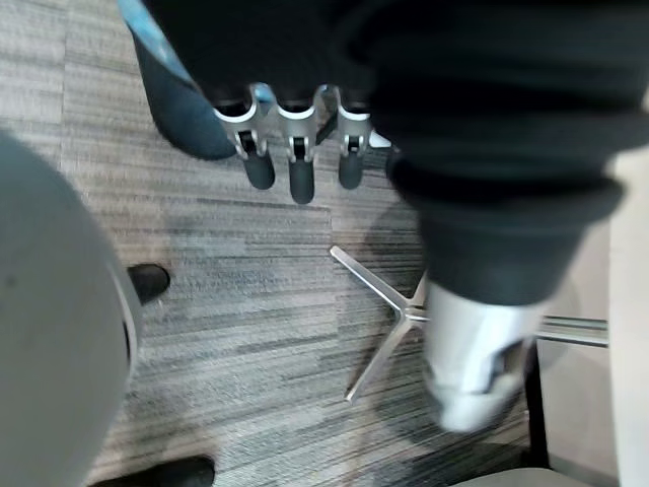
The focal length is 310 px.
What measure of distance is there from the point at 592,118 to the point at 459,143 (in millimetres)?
16

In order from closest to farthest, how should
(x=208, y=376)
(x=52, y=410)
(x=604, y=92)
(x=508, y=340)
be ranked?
1. (x=604, y=92)
2. (x=508, y=340)
3. (x=52, y=410)
4. (x=208, y=376)

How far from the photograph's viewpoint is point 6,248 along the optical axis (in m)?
0.116

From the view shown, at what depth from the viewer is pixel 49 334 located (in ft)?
0.405

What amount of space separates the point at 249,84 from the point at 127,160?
0.537 meters

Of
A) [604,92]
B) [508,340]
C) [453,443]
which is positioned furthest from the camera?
[453,443]

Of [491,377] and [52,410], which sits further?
[52,410]

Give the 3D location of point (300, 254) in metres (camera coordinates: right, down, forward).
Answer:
(-0.066, 0.004, 0.620)

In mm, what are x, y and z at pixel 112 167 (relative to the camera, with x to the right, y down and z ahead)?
(-350, -133, 487)

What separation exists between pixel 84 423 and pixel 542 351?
37.14 inches

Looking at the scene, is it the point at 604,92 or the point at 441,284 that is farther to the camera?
the point at 441,284

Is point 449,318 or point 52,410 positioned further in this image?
point 52,410

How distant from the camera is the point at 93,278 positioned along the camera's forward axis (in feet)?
0.499

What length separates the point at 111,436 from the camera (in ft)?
1.478

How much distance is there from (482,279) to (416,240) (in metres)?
0.719

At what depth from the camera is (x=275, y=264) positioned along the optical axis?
23.39 inches

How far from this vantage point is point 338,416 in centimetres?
62.4

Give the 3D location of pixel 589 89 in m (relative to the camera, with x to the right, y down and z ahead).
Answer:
(0.031, -0.020, 0.037)

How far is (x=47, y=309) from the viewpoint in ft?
0.409

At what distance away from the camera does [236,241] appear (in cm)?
56.5

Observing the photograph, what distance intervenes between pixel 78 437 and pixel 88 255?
0.082 m

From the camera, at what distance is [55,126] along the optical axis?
45.7 cm

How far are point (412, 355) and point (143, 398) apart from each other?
1.768 ft
